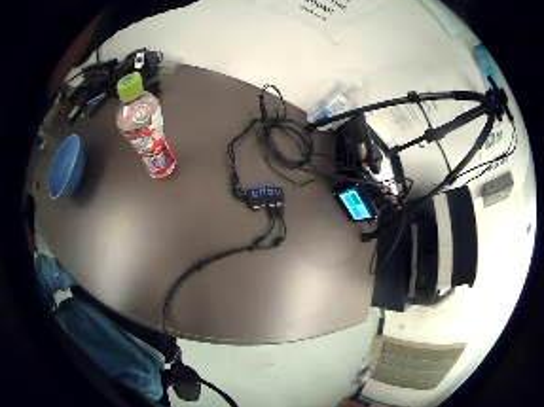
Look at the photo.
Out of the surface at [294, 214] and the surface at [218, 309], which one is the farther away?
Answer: The surface at [294, 214].
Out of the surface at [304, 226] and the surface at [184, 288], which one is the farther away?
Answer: The surface at [304, 226].
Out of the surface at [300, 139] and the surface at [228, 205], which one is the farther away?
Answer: The surface at [300, 139].
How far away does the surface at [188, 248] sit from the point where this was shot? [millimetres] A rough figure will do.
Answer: 244 millimeters.
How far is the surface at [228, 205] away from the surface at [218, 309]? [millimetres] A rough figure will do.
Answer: 216 millimeters.
